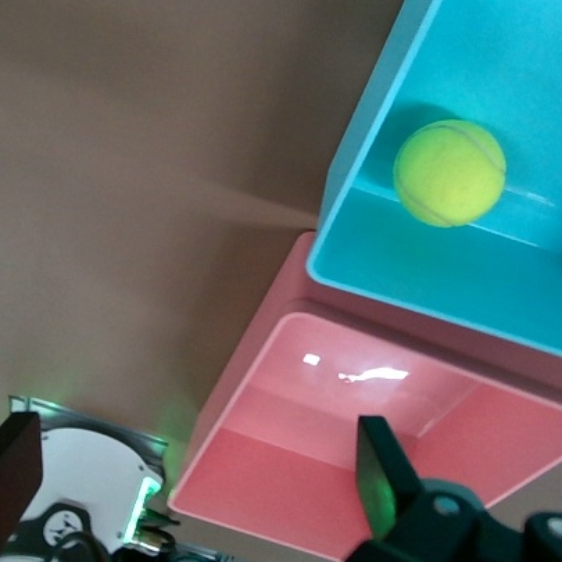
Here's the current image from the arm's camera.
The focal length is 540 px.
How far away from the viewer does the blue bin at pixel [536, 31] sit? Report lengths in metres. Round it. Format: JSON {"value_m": 0.33}
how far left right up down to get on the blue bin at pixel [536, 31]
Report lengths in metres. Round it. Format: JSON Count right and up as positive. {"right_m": 0.20, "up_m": 0.16}
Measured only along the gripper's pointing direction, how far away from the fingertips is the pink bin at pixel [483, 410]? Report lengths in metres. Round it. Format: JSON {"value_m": 0.32}
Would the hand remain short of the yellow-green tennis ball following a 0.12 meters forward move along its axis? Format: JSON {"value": true}
